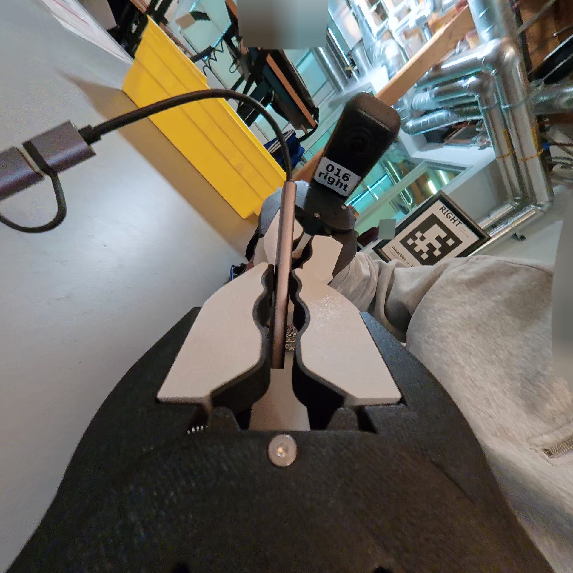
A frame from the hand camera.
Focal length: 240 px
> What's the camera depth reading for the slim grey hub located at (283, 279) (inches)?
approximately 4.9 inches
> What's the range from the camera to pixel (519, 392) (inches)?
approximately 9.6 inches
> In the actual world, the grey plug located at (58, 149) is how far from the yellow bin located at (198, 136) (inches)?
approximately 14.0 inches
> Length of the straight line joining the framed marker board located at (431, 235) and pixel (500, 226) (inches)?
approximately 104.3 inches
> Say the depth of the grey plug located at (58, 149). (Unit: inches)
approximately 3.6 inches
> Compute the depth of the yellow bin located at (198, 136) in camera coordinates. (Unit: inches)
approximately 15.2 inches
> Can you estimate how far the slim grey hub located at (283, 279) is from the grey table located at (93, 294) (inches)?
approximately 4.2 inches
